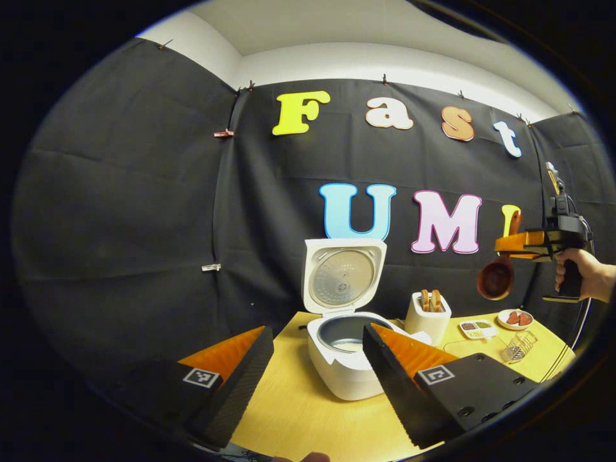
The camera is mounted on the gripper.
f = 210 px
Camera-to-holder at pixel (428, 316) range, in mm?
491
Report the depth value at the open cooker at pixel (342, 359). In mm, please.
316
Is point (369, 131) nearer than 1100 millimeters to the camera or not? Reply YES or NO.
YES
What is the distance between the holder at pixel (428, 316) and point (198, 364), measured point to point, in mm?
628
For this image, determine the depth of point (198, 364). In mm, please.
76
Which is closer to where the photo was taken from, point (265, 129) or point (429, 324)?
point (429, 324)
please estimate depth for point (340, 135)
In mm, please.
869
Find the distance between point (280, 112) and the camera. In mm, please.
921
